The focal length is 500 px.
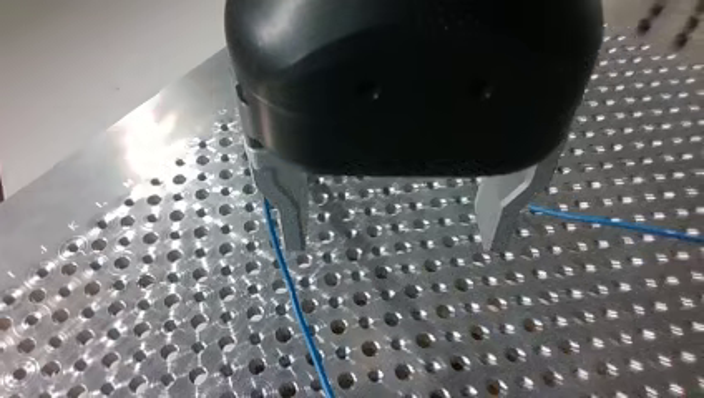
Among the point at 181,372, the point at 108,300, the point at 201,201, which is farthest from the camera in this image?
the point at 201,201

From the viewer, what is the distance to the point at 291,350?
25.5 centimetres

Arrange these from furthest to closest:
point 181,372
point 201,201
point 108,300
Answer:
point 201,201, point 108,300, point 181,372

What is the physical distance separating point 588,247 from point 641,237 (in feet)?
0.110

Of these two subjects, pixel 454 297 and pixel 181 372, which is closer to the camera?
pixel 181 372

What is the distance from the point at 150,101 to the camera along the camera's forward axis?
0.357 meters

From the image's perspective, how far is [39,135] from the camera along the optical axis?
0.342 m

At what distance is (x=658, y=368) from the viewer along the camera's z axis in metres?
0.252

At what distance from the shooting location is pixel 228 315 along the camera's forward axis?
26.8cm

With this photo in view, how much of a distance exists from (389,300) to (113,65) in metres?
0.281

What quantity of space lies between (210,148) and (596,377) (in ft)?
0.859

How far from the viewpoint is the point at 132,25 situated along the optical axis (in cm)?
41.5

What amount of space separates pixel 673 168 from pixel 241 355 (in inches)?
11.42

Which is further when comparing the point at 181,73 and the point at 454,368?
the point at 181,73

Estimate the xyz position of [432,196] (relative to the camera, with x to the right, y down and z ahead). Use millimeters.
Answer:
(46, -11, 312)

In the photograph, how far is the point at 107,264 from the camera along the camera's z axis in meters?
0.282

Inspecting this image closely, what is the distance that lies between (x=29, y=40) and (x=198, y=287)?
28.2 centimetres

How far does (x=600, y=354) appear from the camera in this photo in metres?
0.256

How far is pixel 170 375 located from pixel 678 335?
0.259 metres

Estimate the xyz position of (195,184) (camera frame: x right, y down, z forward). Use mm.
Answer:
(-101, -19, 315)

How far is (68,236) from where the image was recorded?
0.958 ft

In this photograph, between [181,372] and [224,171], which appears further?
[224,171]

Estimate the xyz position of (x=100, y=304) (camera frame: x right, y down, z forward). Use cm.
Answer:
(-13.6, 4.7, 26.8)
